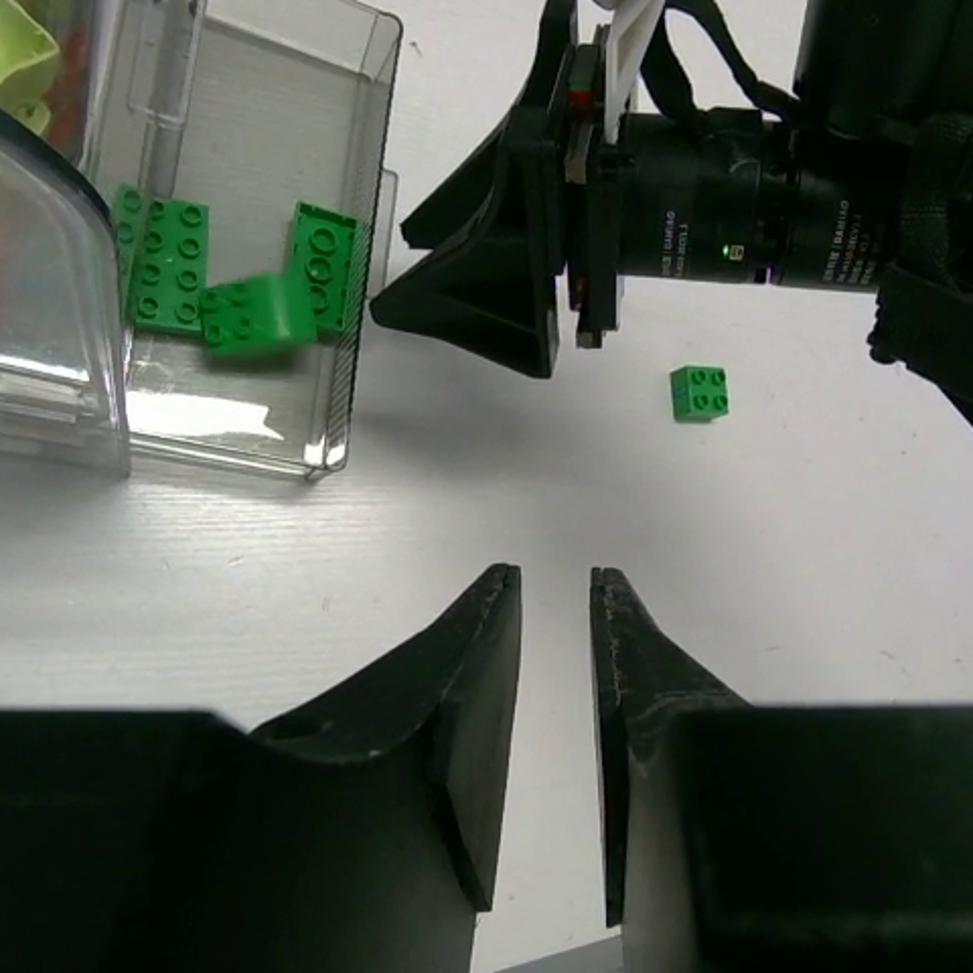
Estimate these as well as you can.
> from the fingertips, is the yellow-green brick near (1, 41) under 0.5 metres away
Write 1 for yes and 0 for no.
1
